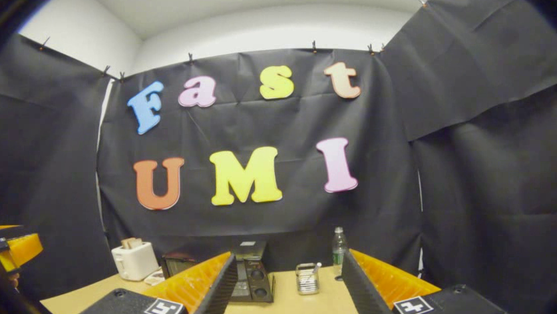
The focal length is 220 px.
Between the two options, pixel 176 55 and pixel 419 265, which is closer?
pixel 419 265

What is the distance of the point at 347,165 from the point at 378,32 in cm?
168.2

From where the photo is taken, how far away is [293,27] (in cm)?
167.3

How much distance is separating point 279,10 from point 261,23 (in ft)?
1.187

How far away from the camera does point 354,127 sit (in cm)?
108.3

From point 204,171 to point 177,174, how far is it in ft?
0.519

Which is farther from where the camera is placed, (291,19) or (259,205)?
(291,19)

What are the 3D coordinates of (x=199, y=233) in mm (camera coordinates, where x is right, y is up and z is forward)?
(-398, -420, 949)

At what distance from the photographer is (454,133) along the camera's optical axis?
2.242 ft

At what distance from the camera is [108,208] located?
958mm

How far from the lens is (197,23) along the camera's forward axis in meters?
1.822

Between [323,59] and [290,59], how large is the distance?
215 millimetres

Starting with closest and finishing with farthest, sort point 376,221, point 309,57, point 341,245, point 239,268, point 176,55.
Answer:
point 239,268 → point 341,245 → point 376,221 → point 309,57 → point 176,55

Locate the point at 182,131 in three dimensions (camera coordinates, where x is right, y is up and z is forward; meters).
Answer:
(-0.537, 0.172, 1.109)

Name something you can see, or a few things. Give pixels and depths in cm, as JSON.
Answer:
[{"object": "oven", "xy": [253, 280], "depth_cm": 52.0}]

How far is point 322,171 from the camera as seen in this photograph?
1.034m

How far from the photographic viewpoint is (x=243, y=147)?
109.3 centimetres

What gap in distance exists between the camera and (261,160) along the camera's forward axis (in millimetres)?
1069
